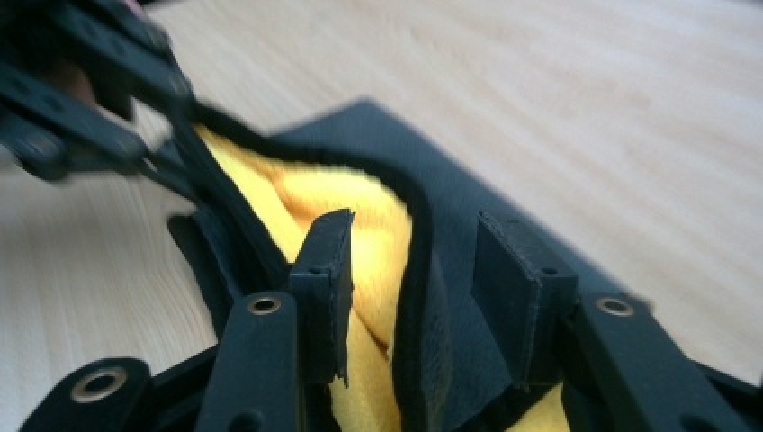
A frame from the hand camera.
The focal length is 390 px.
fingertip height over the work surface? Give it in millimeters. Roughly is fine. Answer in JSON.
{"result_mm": 75}
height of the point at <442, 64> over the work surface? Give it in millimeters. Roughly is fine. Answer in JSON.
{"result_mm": 0}
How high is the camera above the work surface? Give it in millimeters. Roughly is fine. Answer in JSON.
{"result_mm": 169}
